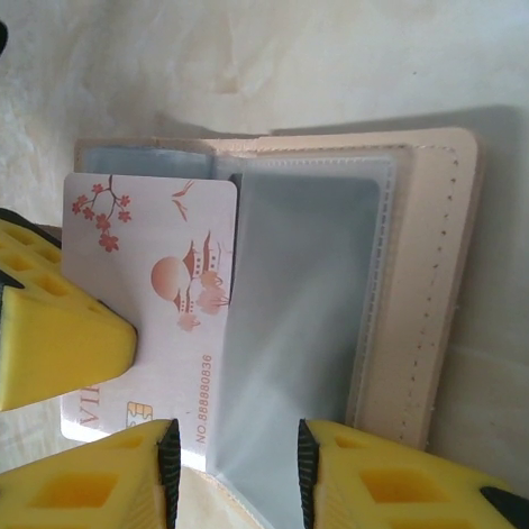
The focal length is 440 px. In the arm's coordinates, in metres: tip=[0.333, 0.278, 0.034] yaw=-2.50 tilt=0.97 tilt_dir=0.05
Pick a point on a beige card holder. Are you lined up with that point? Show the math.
Beige card holder: at (437, 160)
Going straight down, the gripper lands at: (304, 422)
Offset right in the picture ≈ 0.034 m
Offset up in the picture ≈ 0.056 m
Picture right, in the arm's axes = (cos(yaw), sin(yaw)) = (cos(-2.50), sin(-2.50)) = (-0.801, -0.598)
Picture up, in the arm's axes = (-sin(yaw), cos(yaw)) = (0.598, -0.801)
Move = offset right × picture right + offset up × picture up = 0.034 × (-0.801, -0.598) + 0.056 × (0.598, -0.801) = (0.006, -0.065) m
Goal = tip + move = (0.333, 0.278) + (0.006, -0.065) = (0.339, 0.213) m
Length of the move = √(0.006² + (-0.065)²) = 0.065 m
Lined up (within 0.02 m)? 0.065 ≥ 0.02, so no
